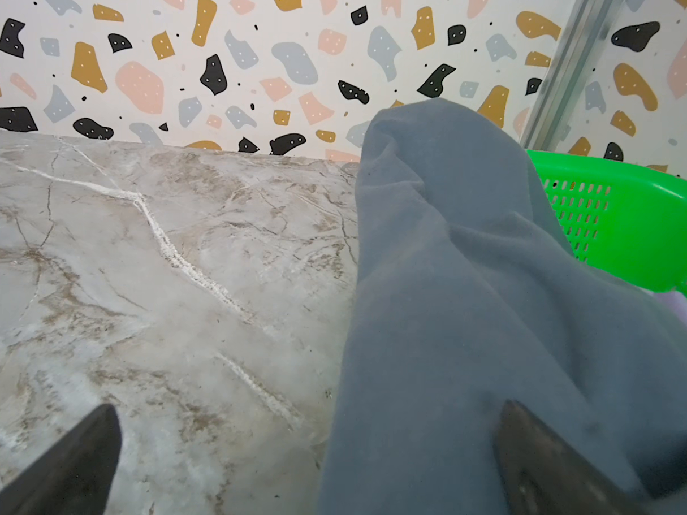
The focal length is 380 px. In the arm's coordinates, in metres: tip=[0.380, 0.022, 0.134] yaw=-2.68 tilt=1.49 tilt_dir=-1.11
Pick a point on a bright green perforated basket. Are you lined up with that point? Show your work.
Bright green perforated basket: pixel (651, 213)
Going straight down, the gripper lands: below the image
Offset right in the image ≈ 0.269 m
Offset up in the image ≈ 0.188 m
Image right, in the arm's axes = (cos(yaw), sin(yaw)) = (cos(-2.68), sin(-2.68)) = (-0.895, -0.445)
Image up, in the arm's axes = (-sin(yaw), cos(yaw)) = (0.445, -0.895)
Move = offset right · image right + offset up · image up = 0.269 · (-0.895, -0.445) + 0.188 · (0.445, -0.895) = (-0.157, -0.288) m
New position = tip + move = (0.380, 0.022) + (-0.157, -0.288) = (0.223, -0.266) m
Length of the move = √((-0.157)² + (-0.288)²) = 0.328 m
Lined up (within 0.02 m)? 0.328 ≥ 0.02, so no
